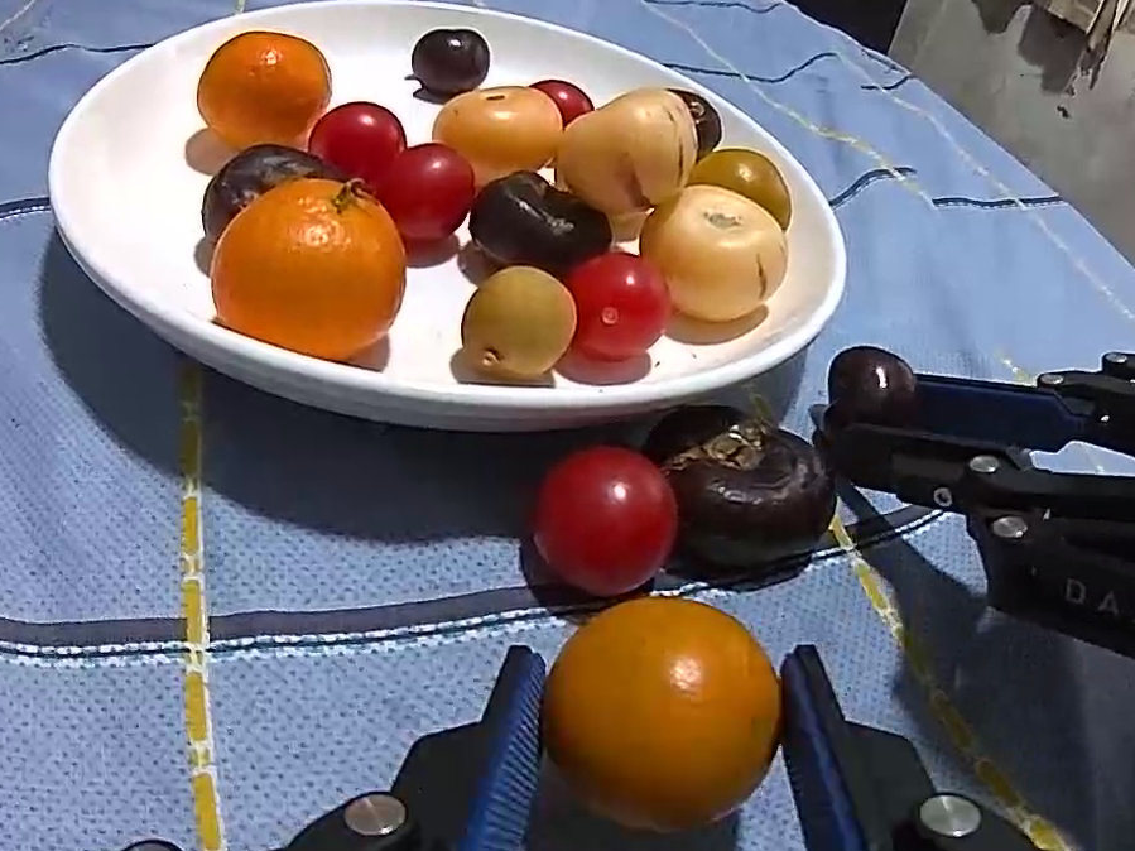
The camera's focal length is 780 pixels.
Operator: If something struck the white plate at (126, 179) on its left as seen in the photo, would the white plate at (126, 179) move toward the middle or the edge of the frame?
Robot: the middle
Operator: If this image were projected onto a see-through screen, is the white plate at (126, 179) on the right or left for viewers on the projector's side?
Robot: left
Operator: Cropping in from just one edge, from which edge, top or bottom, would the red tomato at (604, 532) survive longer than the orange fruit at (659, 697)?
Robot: bottom
